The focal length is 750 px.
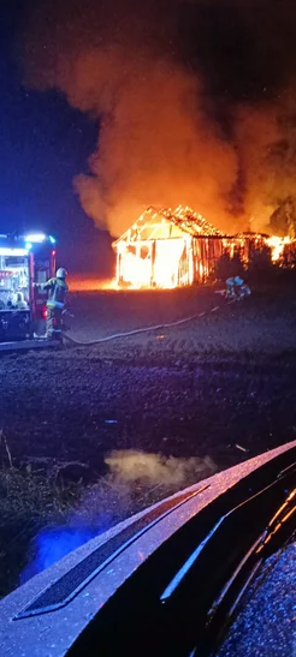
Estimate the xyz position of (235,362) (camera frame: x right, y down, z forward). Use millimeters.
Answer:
(1364, 527, 11721)

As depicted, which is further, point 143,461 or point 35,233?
point 35,233

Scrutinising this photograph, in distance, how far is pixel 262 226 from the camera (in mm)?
32075

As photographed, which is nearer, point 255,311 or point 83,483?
point 83,483

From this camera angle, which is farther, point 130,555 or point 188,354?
point 188,354

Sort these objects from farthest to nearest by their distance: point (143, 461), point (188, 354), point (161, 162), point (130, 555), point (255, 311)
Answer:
1. point (161, 162)
2. point (255, 311)
3. point (188, 354)
4. point (143, 461)
5. point (130, 555)

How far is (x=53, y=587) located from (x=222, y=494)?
685 millimetres

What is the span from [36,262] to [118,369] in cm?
552

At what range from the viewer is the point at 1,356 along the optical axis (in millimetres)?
13151

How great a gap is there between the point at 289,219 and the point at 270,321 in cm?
1550

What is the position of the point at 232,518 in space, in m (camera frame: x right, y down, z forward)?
(0.27, 0.60, 2.37)

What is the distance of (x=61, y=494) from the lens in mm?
4994

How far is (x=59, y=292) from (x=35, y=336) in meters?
1.52

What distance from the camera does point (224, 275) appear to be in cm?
2574

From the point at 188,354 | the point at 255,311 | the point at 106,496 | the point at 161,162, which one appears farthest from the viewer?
the point at 161,162

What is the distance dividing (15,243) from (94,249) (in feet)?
95.8

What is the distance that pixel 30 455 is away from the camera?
19.9 ft

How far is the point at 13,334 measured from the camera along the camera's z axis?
14938 mm

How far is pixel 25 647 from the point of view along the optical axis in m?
1.75

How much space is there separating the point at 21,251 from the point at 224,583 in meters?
14.1

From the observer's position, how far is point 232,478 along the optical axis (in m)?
2.86

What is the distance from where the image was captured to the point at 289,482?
2.83 metres

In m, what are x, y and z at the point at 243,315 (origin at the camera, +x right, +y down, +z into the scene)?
(2.36, -0.33, 18.52)
